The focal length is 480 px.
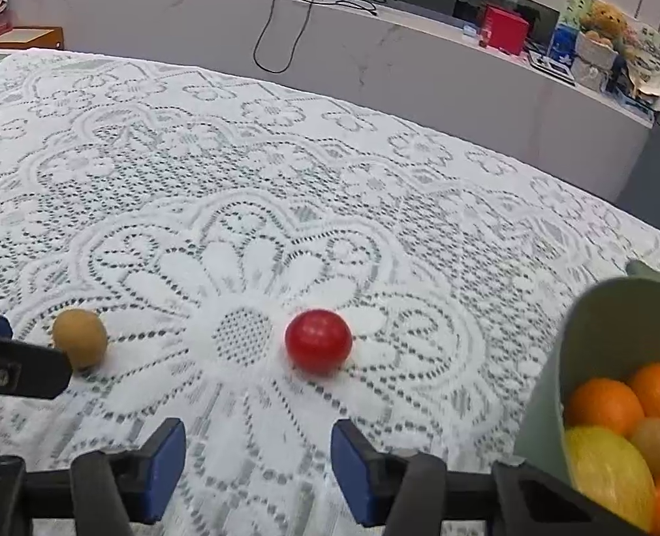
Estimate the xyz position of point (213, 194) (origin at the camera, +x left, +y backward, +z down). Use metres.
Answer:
(0.077, -0.323, -0.050)

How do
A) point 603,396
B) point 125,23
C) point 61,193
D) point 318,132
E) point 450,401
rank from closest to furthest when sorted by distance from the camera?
point 603,396, point 450,401, point 61,193, point 318,132, point 125,23

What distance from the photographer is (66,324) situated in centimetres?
19.5

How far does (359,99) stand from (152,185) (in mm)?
1289

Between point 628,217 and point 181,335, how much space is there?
17.91 inches

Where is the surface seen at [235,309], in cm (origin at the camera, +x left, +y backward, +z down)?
(4.8, -24.8, 2.1)

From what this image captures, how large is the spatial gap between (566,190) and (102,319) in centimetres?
42.8

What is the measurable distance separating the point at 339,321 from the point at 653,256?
36.0 centimetres

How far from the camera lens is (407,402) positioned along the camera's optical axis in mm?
227

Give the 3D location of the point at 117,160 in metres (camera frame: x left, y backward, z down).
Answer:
(0.157, -0.339, -0.084)

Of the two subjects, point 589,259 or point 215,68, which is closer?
point 589,259

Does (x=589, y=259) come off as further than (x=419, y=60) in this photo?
No

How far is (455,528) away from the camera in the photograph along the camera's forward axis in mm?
182

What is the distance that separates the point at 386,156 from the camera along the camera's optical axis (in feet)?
1.348

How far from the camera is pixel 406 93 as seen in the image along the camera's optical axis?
144.8 cm

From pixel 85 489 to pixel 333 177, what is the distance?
0.317 meters

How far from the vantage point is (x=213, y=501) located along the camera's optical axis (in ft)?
0.567

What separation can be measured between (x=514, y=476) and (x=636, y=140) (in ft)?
5.238

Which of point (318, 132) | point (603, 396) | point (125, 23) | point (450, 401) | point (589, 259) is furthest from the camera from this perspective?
point (125, 23)

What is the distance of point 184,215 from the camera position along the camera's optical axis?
0.300 metres

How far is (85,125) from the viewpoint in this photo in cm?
37.3

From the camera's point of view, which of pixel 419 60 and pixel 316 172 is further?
pixel 419 60

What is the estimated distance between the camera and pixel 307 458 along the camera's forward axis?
0.196 meters
